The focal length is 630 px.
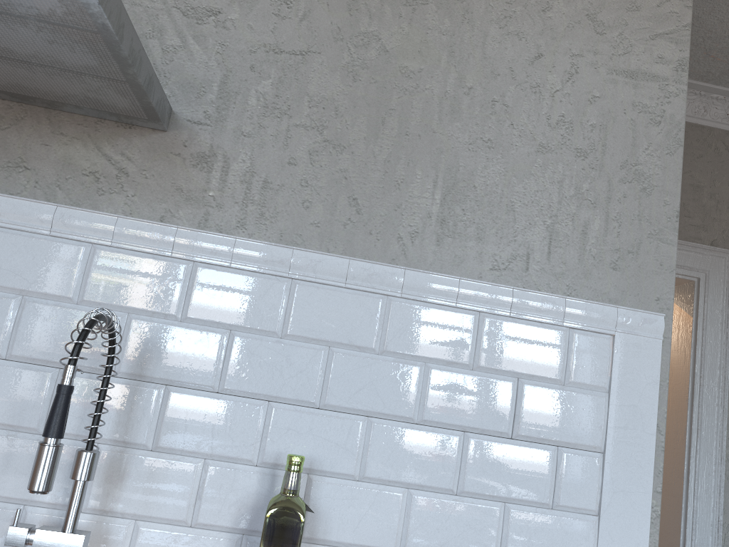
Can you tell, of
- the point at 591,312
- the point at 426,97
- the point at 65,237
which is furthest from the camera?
the point at 426,97

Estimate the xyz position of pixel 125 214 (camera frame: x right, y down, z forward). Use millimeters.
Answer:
(-529, -118, 1254)

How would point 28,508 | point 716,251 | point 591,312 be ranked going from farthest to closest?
1. point 716,251
2. point 591,312
3. point 28,508

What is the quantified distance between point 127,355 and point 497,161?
849 mm

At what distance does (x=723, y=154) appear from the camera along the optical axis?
12.2 ft

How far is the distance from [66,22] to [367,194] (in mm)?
621

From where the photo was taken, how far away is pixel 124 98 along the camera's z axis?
3.80 ft

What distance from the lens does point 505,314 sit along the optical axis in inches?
50.3

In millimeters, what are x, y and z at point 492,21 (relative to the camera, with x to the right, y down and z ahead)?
(230, -576, 1444)

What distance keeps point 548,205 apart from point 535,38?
0.40m

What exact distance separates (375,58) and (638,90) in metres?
0.62

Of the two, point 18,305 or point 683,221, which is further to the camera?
point 683,221

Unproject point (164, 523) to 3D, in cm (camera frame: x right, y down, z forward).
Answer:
(-41, 45, 113)

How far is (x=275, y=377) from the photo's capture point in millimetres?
1192

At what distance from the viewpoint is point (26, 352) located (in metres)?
1.14

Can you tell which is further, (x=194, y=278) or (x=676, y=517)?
(x=676, y=517)

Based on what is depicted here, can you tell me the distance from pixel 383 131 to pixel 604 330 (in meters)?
0.62

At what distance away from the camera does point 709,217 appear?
11.9 feet

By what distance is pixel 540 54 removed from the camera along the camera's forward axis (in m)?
1.44

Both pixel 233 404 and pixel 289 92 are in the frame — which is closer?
pixel 233 404

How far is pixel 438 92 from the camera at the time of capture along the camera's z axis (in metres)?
1.39

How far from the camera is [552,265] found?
1354mm

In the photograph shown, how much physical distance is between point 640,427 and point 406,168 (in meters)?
0.72
